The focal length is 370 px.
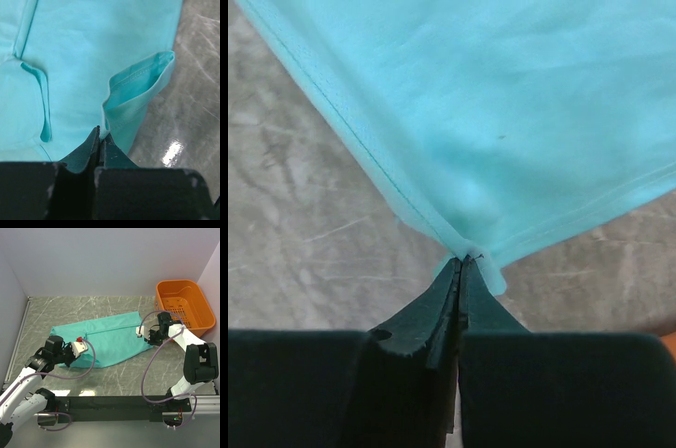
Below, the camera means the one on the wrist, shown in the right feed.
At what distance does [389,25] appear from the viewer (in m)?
0.15

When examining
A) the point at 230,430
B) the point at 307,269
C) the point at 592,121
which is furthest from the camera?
the point at 307,269

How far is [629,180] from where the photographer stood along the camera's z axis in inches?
7.42

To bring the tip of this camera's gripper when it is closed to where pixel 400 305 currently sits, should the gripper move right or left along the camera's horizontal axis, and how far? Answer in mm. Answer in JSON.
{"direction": "left", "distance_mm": 33}

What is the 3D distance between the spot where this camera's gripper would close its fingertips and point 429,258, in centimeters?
5.3

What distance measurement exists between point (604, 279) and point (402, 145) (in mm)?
143

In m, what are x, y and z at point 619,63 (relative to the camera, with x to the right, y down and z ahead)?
(0.078, -0.075, 0.165)

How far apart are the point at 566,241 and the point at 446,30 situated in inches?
4.87

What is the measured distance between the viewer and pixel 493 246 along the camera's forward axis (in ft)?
0.63

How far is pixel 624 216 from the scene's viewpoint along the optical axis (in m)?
0.20

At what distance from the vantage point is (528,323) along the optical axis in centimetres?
22.6

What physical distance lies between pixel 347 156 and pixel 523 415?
0.16 metres

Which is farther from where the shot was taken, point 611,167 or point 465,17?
point 611,167

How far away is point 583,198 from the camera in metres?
0.19

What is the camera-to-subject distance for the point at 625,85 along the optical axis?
169 millimetres

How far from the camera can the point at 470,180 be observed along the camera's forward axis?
179 mm

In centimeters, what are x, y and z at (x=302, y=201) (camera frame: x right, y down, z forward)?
(-7.2, -1.1, 18.0)

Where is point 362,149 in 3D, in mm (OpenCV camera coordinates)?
(-40, -33, 168)

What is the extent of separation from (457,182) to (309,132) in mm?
71

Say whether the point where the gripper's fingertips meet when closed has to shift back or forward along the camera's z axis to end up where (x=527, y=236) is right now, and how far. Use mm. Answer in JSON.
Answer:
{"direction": "forward", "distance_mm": 44}

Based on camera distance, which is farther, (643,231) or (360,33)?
(643,231)

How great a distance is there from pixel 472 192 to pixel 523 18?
80 mm

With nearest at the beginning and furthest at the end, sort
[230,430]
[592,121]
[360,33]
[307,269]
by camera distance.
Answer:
[230,430], [360,33], [592,121], [307,269]

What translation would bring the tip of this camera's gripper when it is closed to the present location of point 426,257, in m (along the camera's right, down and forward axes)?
(-0.018, 0.000, 0.050)

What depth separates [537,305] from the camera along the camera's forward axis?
22.1 cm

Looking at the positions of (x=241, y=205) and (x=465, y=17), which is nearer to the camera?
(x=465, y=17)

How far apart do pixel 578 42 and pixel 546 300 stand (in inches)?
5.57
